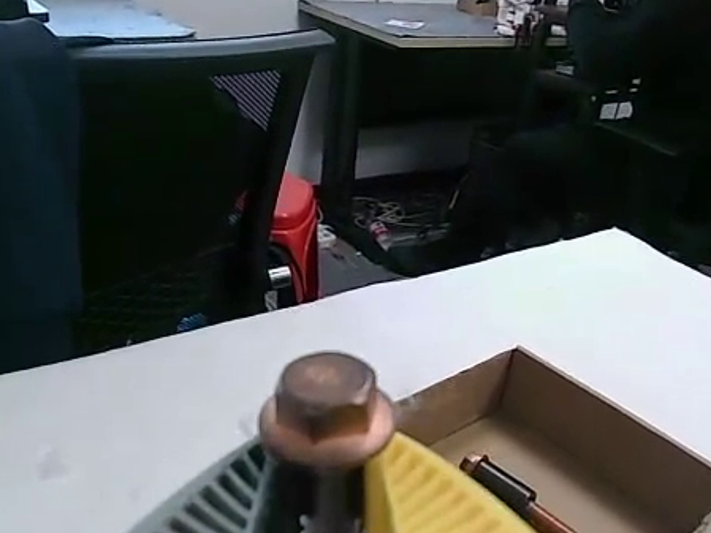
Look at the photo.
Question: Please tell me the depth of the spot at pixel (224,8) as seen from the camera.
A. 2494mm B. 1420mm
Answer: A

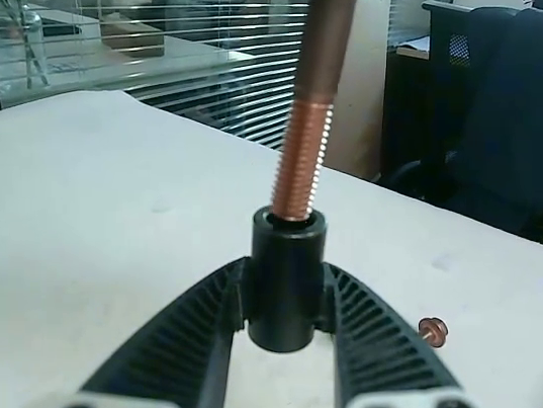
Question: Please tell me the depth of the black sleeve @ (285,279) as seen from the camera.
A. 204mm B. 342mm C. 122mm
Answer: C

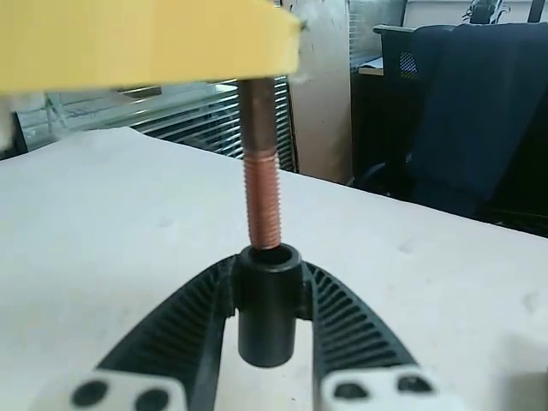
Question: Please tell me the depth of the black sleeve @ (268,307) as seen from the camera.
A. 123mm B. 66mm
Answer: A

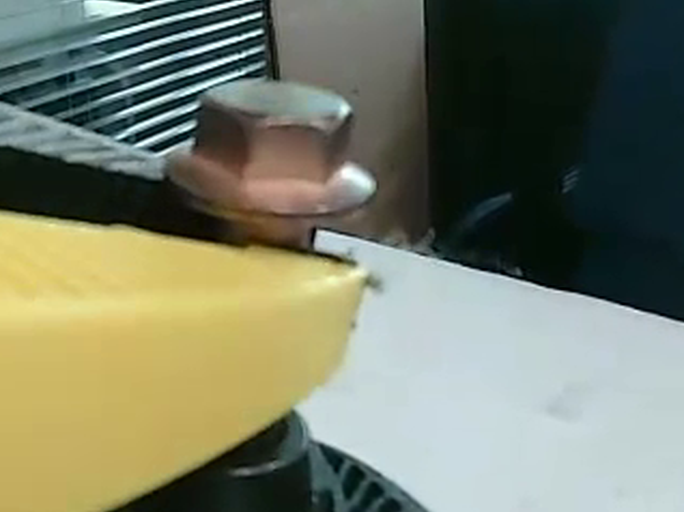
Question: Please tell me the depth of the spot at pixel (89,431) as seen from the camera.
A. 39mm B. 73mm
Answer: B

